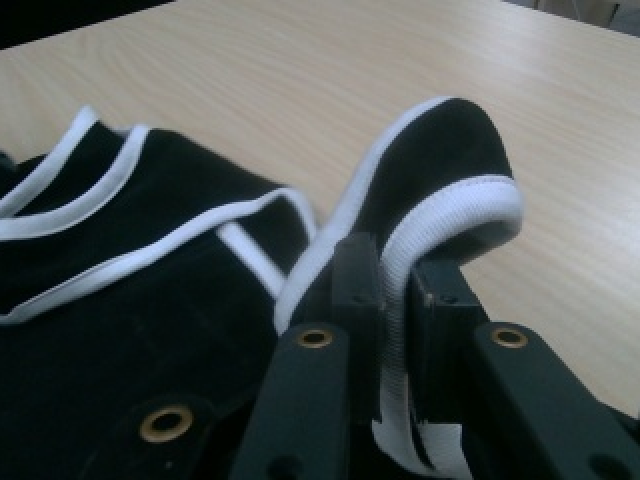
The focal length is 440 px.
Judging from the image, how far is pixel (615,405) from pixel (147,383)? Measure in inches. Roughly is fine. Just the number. 7
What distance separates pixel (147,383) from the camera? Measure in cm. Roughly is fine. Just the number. 17
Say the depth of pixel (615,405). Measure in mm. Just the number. 148
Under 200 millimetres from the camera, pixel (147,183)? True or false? false
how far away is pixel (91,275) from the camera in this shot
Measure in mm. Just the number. 200
